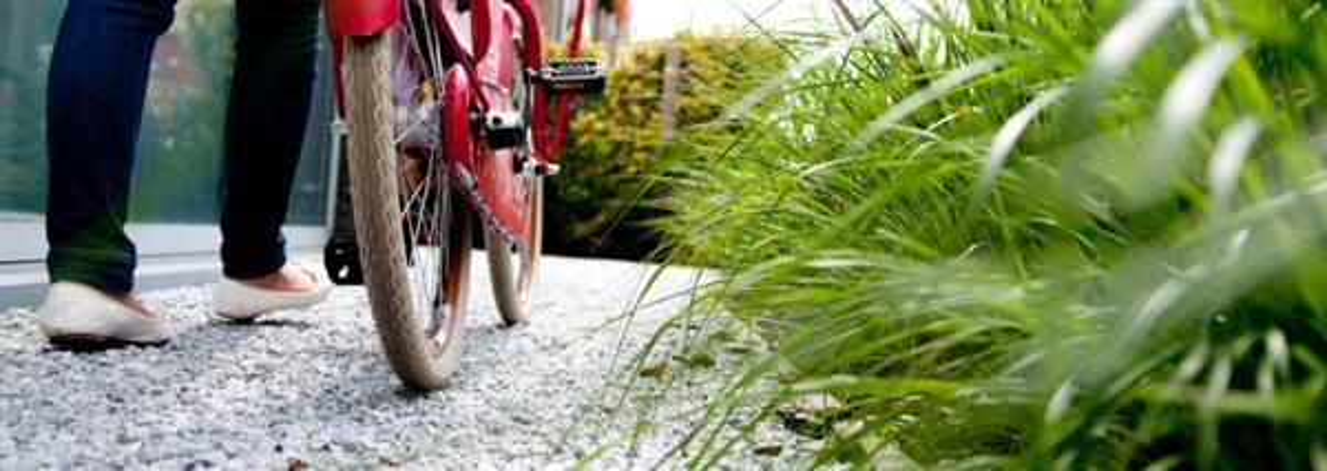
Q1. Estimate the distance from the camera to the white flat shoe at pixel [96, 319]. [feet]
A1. 10 feet

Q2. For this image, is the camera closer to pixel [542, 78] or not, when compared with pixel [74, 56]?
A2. No

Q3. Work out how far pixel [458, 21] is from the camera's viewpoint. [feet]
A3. 11 feet

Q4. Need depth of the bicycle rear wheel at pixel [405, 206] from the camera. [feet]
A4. 11 feet

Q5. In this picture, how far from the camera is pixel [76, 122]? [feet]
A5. 10 feet

